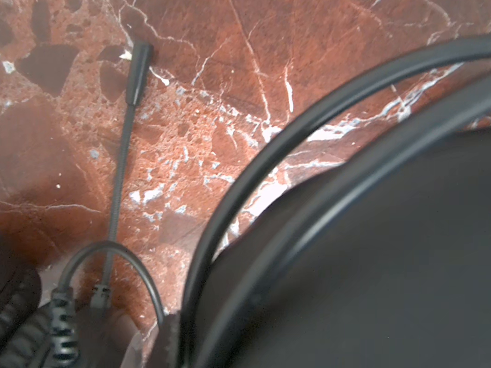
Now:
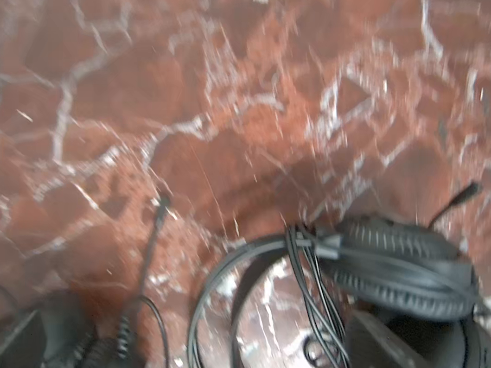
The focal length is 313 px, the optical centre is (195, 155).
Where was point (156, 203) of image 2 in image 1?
[128, 56]
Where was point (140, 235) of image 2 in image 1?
[103, 119]
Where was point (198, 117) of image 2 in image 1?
out of view
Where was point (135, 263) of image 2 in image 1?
[100, 169]
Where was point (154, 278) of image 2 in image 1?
[137, 195]
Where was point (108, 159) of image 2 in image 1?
out of view
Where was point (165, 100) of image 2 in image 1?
out of view
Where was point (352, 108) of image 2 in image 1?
out of view
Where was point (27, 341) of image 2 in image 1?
on the gripper
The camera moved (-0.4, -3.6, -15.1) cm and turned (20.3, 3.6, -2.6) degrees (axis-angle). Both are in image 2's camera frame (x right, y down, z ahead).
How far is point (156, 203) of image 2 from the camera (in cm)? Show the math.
Match in image 1: (128, 56)
Lens distortion: small, but non-square pixels can throw off triangulation
Estimated depth ≈ 31.1 cm
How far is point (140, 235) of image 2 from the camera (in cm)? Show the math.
Match in image 1: (103, 119)
Lens distortion: small, but non-square pixels can throw off triangulation
Estimated depth ≈ 30.6 cm
